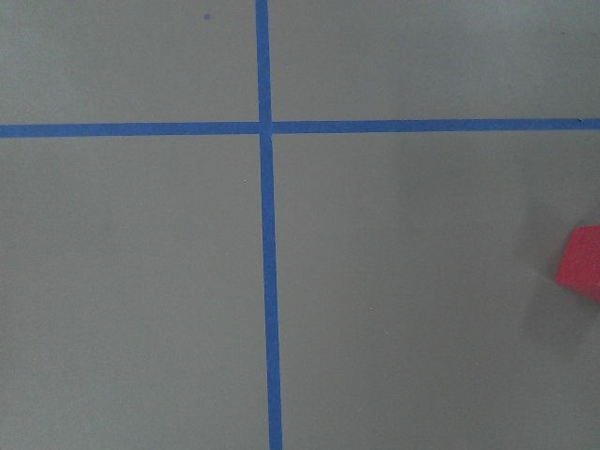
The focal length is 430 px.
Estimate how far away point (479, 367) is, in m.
0.356
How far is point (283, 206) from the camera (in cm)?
35.0
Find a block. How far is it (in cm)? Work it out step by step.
Pixel: (577, 274)
Edge pixels: (577, 228), (577, 292)
Span in the image = 292 - 228 = 64 px
Actual span ~ 5.3 cm
Depth = focal length * actual span / span in the image = 430 * 5.3 / 64 = 35.6 cm
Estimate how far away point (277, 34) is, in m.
0.357
